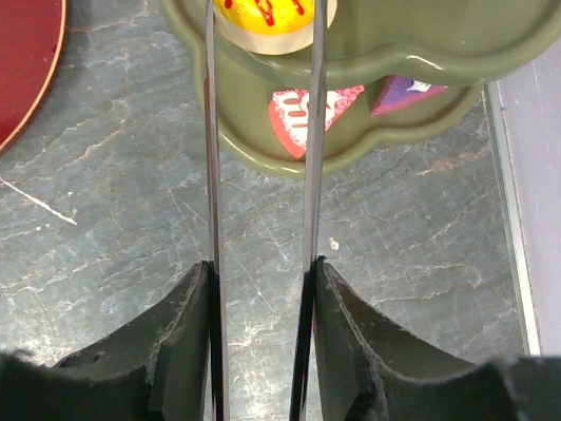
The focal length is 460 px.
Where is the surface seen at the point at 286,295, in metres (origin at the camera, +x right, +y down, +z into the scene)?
(0.004, 0.067, 0.357)

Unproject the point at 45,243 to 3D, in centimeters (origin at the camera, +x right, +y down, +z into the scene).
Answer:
(-17.7, 2.5, 33.7)

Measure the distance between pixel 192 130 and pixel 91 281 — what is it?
0.458ft

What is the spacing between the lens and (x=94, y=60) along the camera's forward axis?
0.356m

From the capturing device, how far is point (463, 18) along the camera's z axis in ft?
0.798

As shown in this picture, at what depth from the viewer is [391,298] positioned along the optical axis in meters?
0.369

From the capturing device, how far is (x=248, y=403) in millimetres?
345

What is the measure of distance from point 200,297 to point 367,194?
0.917 ft

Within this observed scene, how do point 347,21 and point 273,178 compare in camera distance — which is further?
point 273,178

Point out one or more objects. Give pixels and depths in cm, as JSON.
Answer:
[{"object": "green tiered stand", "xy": [468, 30], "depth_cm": 24.3}]

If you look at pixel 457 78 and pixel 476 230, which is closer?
pixel 457 78

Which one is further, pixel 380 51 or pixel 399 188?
pixel 399 188

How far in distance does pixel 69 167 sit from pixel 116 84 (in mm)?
74

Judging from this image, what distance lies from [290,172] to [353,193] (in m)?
0.057

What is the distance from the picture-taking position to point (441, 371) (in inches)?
2.70

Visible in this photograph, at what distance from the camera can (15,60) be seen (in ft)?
1.129

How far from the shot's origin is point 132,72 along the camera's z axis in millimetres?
359

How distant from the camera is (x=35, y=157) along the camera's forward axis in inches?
13.49
